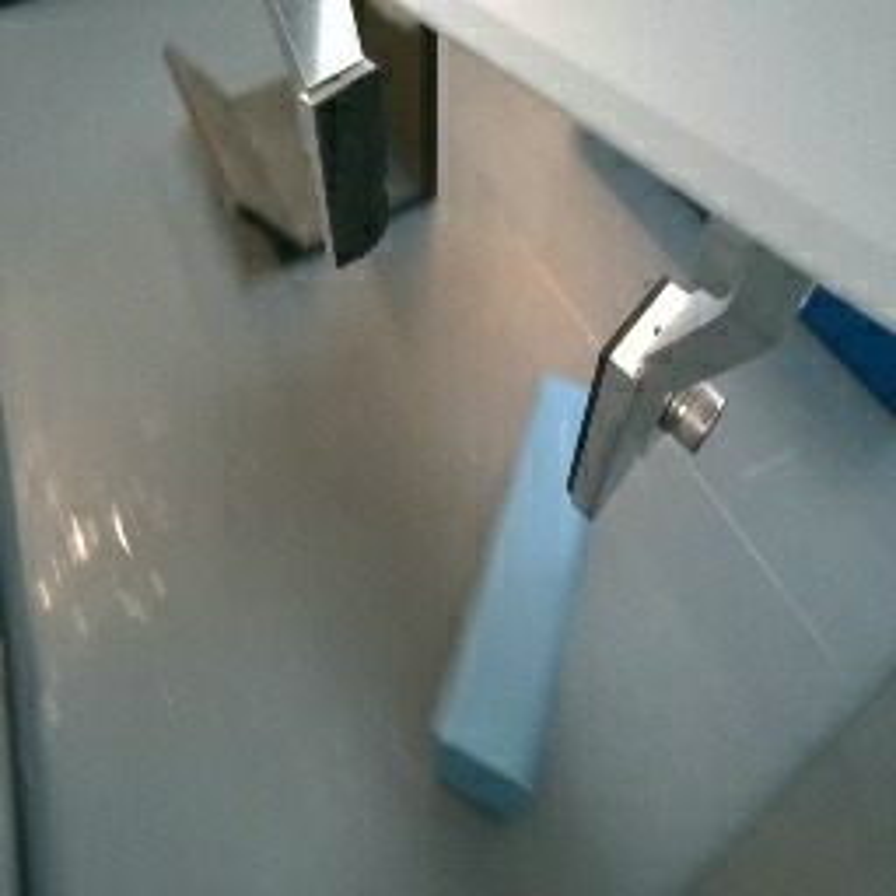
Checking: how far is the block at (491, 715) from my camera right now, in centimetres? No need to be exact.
approx. 14 cm
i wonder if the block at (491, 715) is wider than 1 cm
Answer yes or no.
yes
